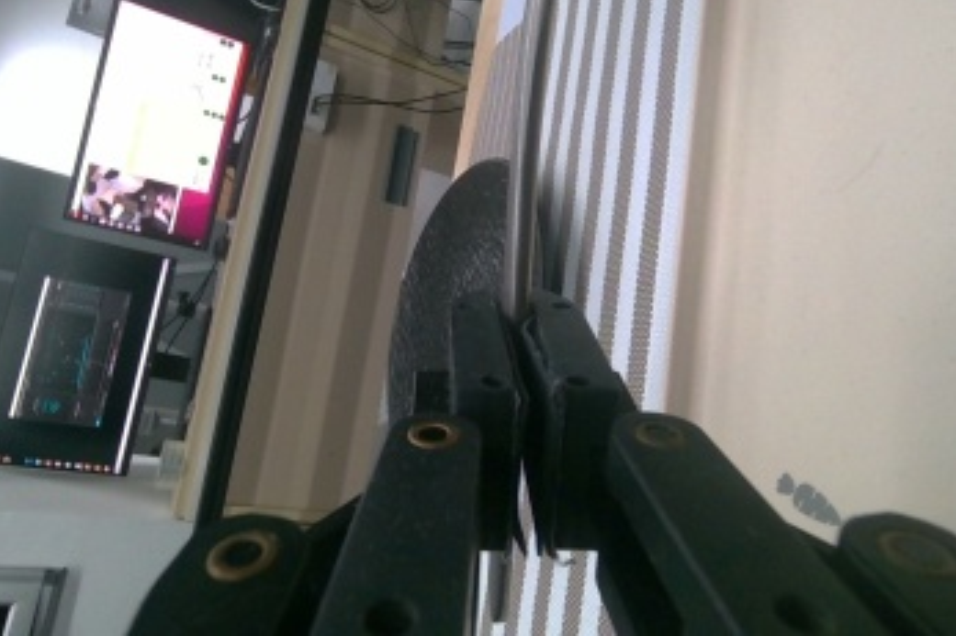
depth reading for the beige tray ... 164 mm
the lit monitor len ... 583 mm
the dark plate camera depth ... 419 mm
deeper of the striped mat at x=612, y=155 and the lit monitor ... the lit monitor
